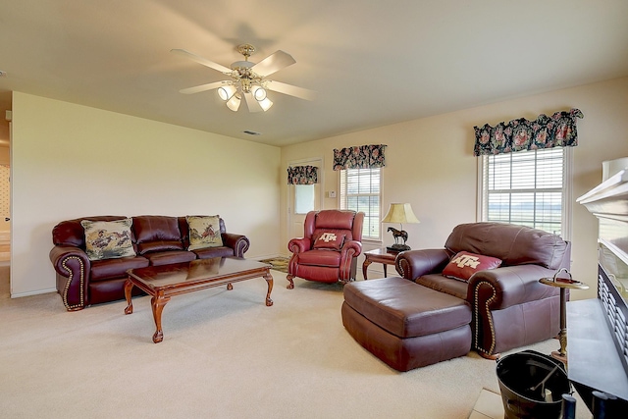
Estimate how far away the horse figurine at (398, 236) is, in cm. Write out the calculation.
Opposite edges: (387, 231), (406, 231)
True span ≈ 27.3 cm
Apparent span = 406 − 387 = 19 px
Focal length ≈ 290 px
Distance = focal length × true span / apparent span = 290 × 27.3 / 19 = 416.7 cm
